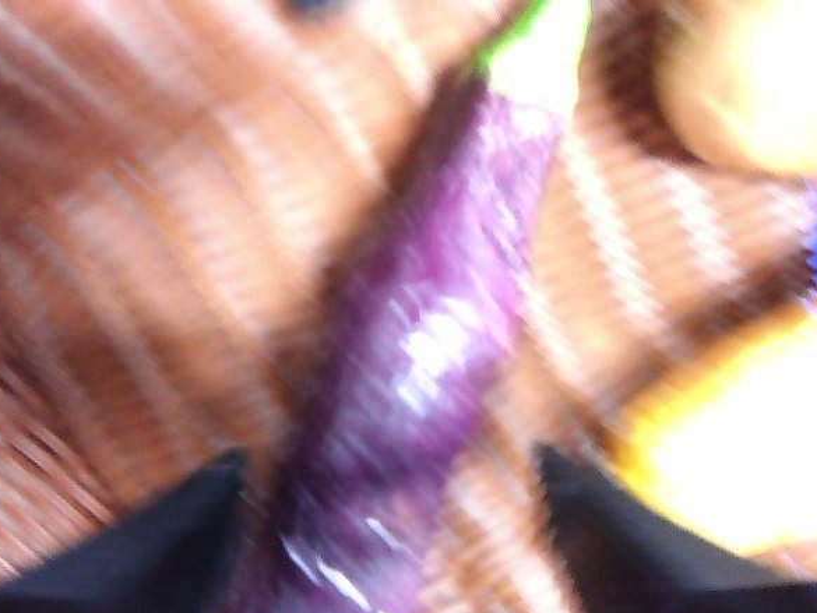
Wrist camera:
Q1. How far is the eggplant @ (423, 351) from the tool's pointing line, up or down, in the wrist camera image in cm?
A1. Up by 1.7 cm

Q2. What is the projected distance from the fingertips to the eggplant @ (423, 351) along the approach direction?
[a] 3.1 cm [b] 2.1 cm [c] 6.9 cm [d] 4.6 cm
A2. [b] 2.1 cm

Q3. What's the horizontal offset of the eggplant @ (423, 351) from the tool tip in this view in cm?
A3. Right by 0.7 cm

